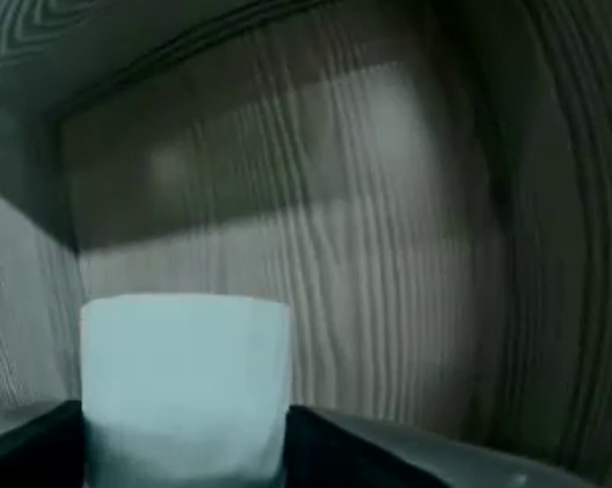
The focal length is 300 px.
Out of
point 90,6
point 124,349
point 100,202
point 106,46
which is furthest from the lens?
point 100,202

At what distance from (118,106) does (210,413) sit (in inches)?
6.90

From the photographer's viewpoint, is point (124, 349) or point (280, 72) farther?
point (280, 72)

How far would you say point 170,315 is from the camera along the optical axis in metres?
0.07

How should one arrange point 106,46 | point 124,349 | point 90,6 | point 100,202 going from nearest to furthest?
1. point 124,349
2. point 90,6
3. point 106,46
4. point 100,202

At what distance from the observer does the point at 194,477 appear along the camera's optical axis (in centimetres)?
6.3

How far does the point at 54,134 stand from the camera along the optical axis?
0.488 ft

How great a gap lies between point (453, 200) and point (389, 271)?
4.0cm

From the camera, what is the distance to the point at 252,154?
0.14m

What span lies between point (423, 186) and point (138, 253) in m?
0.15

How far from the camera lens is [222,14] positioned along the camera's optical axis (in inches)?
4.95

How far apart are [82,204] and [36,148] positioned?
0.165 feet

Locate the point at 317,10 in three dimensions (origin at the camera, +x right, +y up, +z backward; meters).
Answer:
(0.014, 0.113, -0.133)

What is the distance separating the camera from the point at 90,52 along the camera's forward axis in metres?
0.11

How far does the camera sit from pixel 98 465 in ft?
0.19

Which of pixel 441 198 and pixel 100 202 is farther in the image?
pixel 100 202

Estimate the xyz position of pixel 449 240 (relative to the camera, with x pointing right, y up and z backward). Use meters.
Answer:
(0.062, 0.002, -0.133)

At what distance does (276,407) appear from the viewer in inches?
3.22

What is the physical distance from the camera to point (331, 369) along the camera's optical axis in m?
0.14

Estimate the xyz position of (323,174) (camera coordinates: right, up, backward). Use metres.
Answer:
(0.009, 0.031, -0.139)

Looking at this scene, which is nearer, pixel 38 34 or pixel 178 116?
pixel 38 34

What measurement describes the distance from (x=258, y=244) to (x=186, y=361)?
8.4 centimetres

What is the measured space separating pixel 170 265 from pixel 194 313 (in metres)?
0.10
